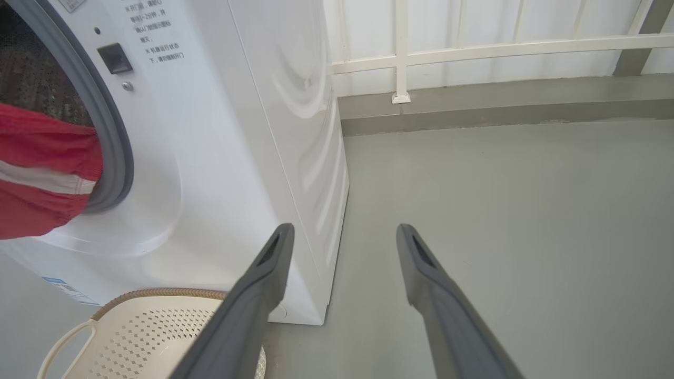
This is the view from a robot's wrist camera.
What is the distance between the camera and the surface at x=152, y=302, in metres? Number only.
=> 0.422
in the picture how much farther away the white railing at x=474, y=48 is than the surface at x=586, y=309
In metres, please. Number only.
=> 0.453
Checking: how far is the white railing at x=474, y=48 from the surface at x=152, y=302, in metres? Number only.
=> 1.094
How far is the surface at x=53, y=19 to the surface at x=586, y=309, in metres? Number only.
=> 0.728
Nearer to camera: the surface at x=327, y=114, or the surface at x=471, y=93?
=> surface at x=327, y=114
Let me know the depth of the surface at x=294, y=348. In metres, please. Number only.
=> 0.430
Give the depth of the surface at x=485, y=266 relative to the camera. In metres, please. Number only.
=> 0.478
